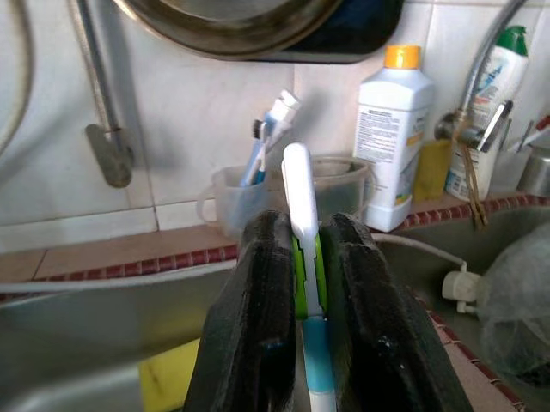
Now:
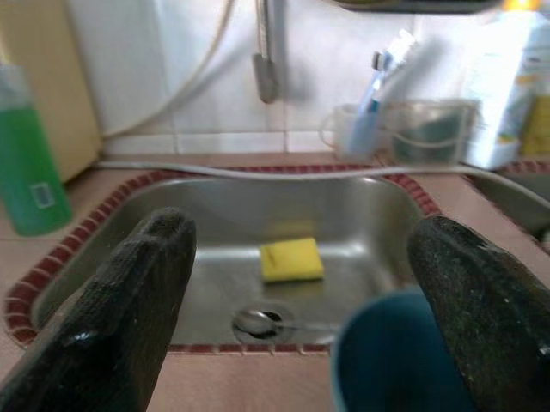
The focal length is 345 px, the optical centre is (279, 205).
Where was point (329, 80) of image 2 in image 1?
[201, 142]
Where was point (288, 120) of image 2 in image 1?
[155, 193]
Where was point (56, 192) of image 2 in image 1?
out of view
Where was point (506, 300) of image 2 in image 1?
on the gripper
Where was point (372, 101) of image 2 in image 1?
[257, 172]
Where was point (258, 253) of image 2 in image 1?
[137, 374]
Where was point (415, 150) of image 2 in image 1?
hidden
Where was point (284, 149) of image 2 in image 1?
[156, 228]
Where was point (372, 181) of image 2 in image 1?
hidden
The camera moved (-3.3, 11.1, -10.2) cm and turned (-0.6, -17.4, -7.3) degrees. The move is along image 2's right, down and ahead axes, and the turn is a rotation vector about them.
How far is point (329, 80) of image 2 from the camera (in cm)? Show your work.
In image 1: (201, 142)
Lens distortion: small
Corrected for the turn = (201, 142) rotated by (0.6, 17.4, 7.3) degrees = (316, 137)
Parallax in y = 137 − 80 = 57 px
Pixels from centre = 137 − 205 = -68 px
Depth = (focal length × move down − pixels from centre × move ahead) ÷ parallax = (345 × 11.1 − (-68) × (-10.2)) ÷ 57 = (3829.5 − 693.6) ÷ 57 = 3135.9 ÷ 57 = 55.0 cm
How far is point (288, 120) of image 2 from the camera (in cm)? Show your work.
In image 1: (155, 193)
Lens distortion: small
Corrected for the turn = (155, 193) rotated by (0.6, 17.4, 7.3) degrees = (267, 182)
Parallax in y = 182 − 120 = 62 px
Pixels from centre = 182 − 205 = -23 px
Depth = (focal length × move down − pixels from centre × move ahead) ÷ parallax = (345 × 11.1 − (-23) × (-10.2)) ÷ 62 = (3829.5 − 234.6) ÷ 62 = 3594.9 ÷ 62 = 58.0 cm
